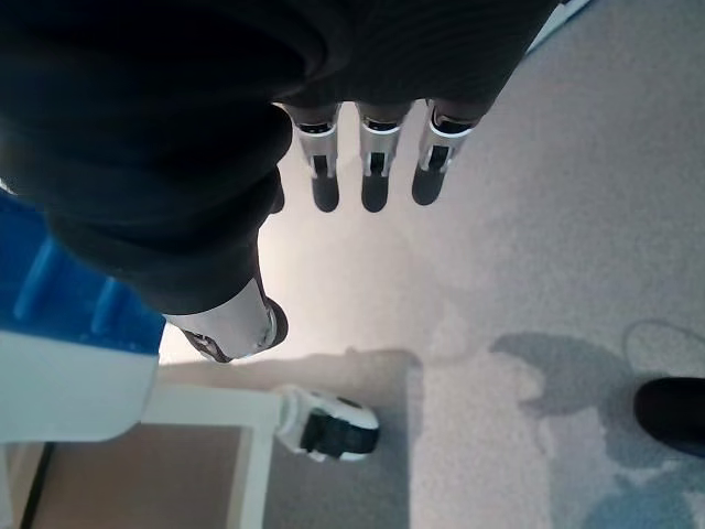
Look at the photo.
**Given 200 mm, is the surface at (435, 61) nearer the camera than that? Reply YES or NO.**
YES

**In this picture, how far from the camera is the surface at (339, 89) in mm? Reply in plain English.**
Around 72 mm.

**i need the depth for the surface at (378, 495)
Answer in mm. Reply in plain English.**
Depth: 485 mm.

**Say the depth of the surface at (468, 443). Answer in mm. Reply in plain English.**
Depth: 432 mm.

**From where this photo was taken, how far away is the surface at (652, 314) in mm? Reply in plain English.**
The depth is 358 mm.

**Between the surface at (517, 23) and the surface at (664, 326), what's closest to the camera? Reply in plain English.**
I'd say the surface at (517, 23).

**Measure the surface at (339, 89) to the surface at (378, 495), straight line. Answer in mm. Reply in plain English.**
Roughly 537 mm in a straight line.

